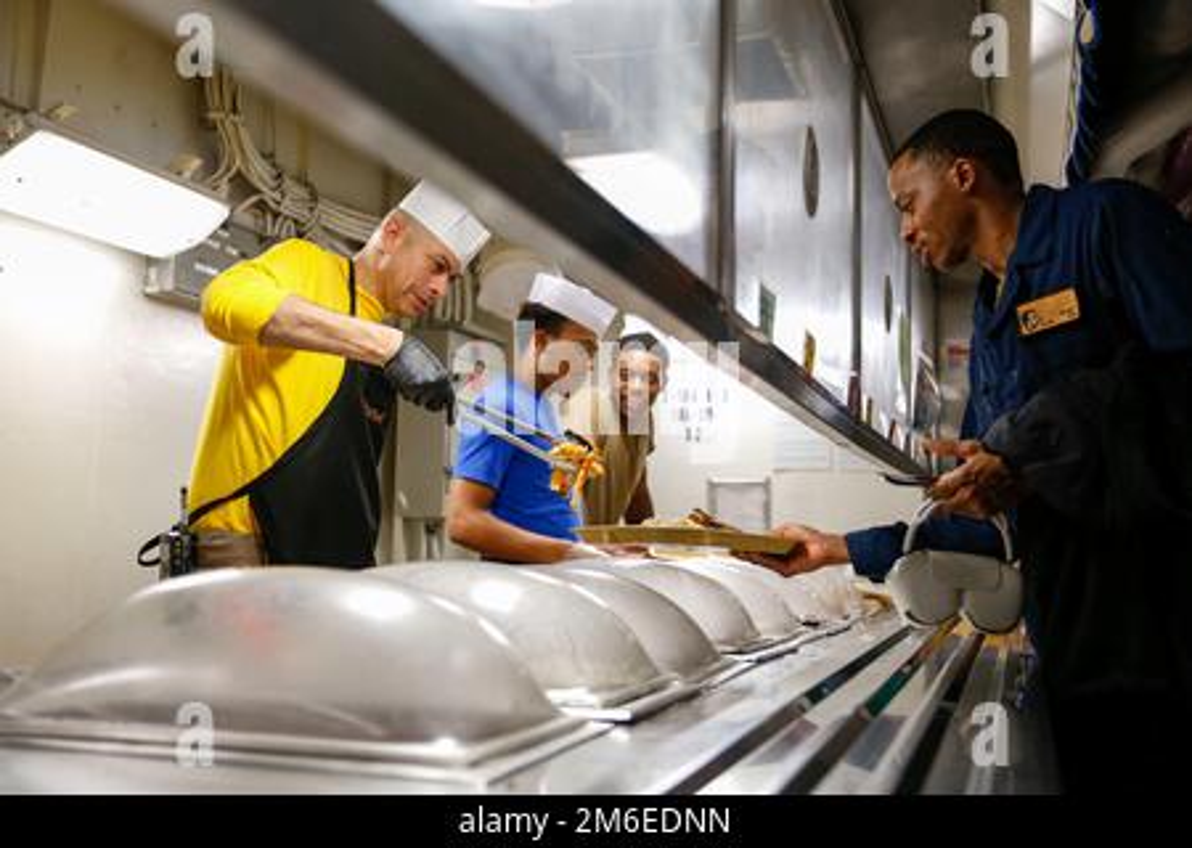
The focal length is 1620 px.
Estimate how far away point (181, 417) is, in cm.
455.6
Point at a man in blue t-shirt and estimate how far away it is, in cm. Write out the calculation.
Position in the image: (517, 398)
Opposite edges: (496, 557), (562, 279)
Apparent size = √((562 - 496)² + (557 - 279)²) = 286 px
Real size ≈ 66.4 cm
Distance from the camera = focal length · real size / apparent size = 1620 · 66.4 / 286 = 376.1 cm
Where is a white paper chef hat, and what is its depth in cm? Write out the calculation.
Position in the image: (446, 221)
Opposite edges: (411, 189), (480, 247)
Apparent size = √((480 - 411)² + (247 - 189)²) = 90 px
Real size ≈ 18.9 cm
Distance from the camera = focal length · real size / apparent size = 1620 · 18.9 / 90 = 340.2 cm
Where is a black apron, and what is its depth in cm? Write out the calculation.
Position in the image: (329, 475)
Opposite edges: (300, 563), (353, 266)
Apparent size = √((353 - 300)² + (563 - 266)²) = 302 px
Real size ≈ 61.0 cm
Distance from the camera = focal length · real size / apparent size = 1620 · 61.0 / 302 = 327.2 cm
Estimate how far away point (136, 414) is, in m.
4.395
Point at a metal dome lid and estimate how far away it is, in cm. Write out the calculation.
Position in the image: (546, 629)
Opposite edges: (380, 568), (658, 690)
Apparent size = √((658 - 380)² + (690 - 568)²) = 304 px
Real size ≈ 42.0 cm
Distance from the camera = focal length · real size / apparent size = 1620 · 42.0 / 304 = 223.8 cm
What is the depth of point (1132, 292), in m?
2.524
